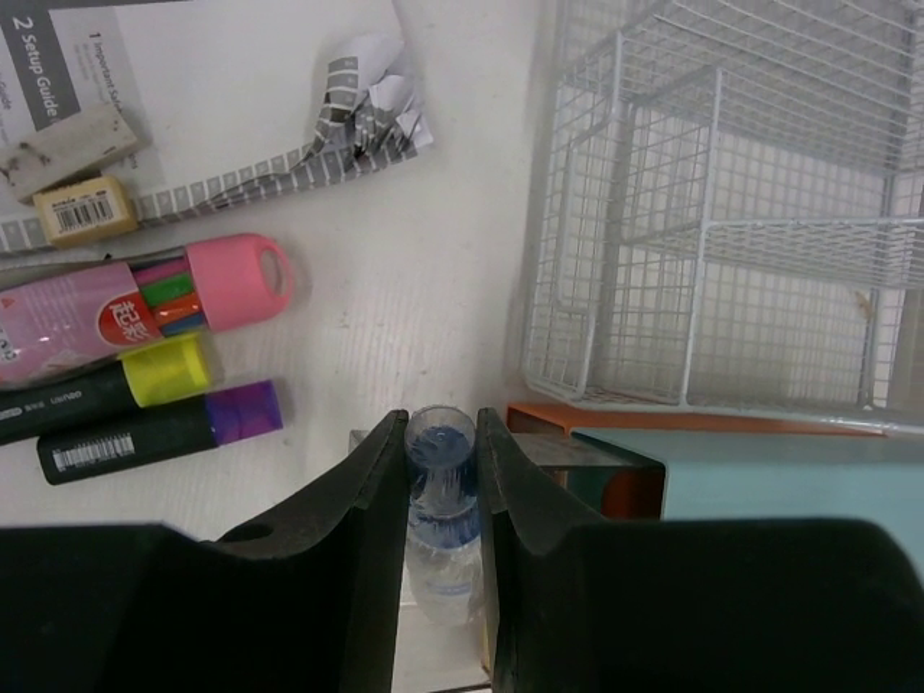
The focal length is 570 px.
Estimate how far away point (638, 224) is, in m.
0.37
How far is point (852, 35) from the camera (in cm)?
41.9
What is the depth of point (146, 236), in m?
0.27
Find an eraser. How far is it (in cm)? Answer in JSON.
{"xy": [85, 211], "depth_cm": 23.6}
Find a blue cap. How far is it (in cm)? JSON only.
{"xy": [441, 441], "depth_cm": 13.2}
